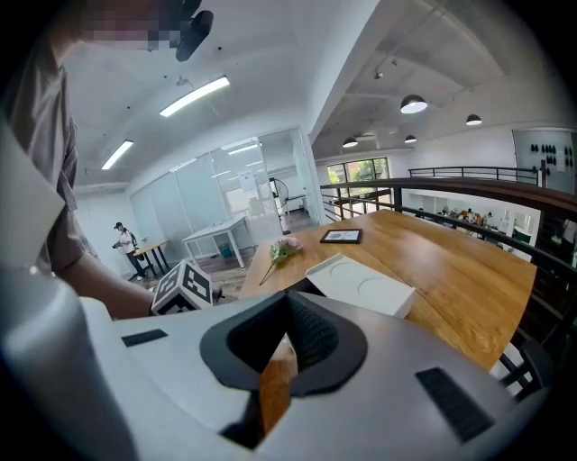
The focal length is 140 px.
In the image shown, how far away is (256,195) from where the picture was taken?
111.10 inches

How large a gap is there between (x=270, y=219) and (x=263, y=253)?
2259mm

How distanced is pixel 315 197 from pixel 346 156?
12.506ft

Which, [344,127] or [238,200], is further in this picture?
[344,127]

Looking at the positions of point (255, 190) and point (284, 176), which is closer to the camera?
point (255, 190)

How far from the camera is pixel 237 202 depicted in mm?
2840

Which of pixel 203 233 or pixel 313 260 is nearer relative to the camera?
pixel 313 260

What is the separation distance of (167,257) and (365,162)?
8.857 metres

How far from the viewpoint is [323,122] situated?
2028mm

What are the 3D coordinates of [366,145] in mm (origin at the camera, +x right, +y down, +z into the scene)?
(3153, -3373, 4679)

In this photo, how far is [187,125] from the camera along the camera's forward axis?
7.502 ft

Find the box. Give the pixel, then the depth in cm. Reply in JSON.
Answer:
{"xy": [361, 286], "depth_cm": 27.7}

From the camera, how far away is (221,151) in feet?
8.369

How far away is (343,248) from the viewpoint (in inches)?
22.86

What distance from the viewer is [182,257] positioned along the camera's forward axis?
3.136m

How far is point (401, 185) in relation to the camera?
2.682 ft

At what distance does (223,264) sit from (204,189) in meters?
1.713

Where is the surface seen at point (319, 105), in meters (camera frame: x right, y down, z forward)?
(0.446, -1.808, 1.606)
